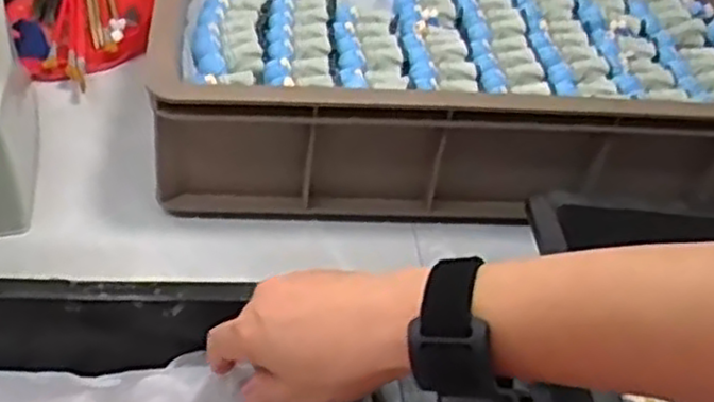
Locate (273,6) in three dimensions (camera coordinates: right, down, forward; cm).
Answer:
(-7.8, -17.8, 73.1)

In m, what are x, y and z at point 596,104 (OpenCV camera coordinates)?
(0.174, -0.070, 0.591)

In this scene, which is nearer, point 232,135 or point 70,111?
point 232,135

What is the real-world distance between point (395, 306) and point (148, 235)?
1.029 ft

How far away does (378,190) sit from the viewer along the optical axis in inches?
24.78

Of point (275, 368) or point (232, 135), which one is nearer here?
point (275, 368)

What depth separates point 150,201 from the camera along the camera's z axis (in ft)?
2.06

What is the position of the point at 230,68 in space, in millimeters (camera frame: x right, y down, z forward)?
(-106, -110, 656)

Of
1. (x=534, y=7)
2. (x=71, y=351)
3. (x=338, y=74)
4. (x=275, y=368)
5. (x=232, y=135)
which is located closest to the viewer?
(x=275, y=368)

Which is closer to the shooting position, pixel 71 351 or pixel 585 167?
pixel 71 351

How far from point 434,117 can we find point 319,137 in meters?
0.09

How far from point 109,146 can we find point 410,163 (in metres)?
0.26

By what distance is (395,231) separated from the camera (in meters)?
0.64

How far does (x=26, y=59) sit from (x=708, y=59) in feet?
1.97

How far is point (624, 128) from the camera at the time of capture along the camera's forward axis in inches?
23.49

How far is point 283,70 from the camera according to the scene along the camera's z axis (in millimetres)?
661

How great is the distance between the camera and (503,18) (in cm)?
74.4

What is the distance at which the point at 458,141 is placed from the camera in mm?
600

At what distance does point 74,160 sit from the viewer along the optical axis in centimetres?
65.7

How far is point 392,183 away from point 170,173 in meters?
0.17

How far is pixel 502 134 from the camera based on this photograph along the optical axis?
23.46 inches

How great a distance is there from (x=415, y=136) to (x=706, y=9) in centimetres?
31.8

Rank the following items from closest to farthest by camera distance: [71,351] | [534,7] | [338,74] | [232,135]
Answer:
[71,351]
[232,135]
[338,74]
[534,7]
